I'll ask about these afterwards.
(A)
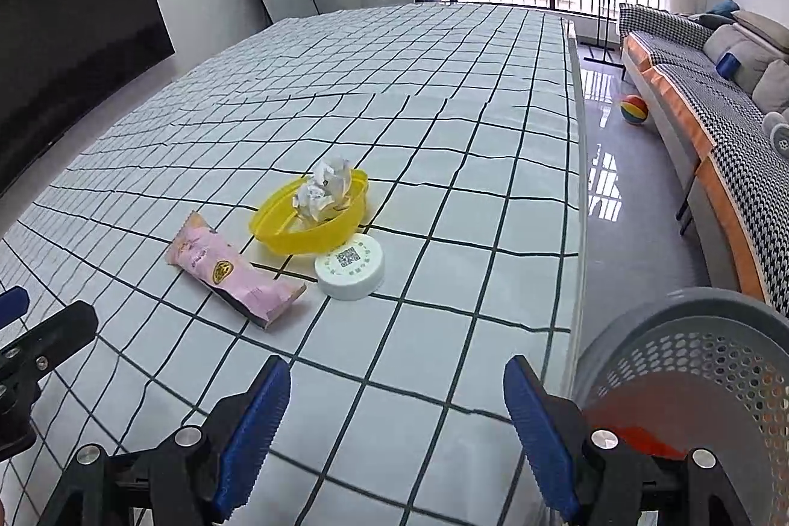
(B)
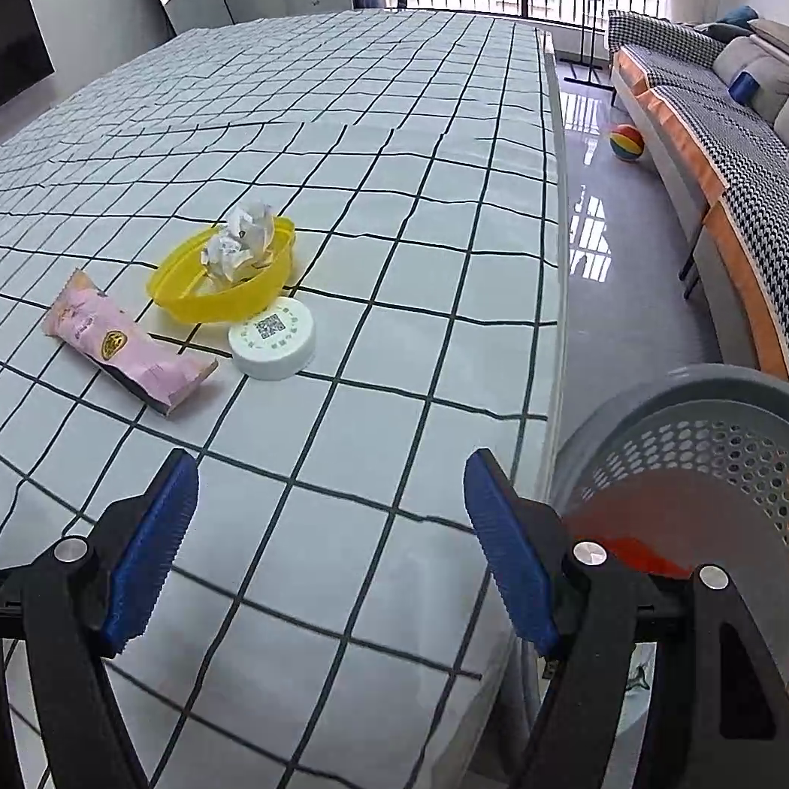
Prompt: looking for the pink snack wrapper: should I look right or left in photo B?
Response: left

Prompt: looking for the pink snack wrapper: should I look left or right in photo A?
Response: left

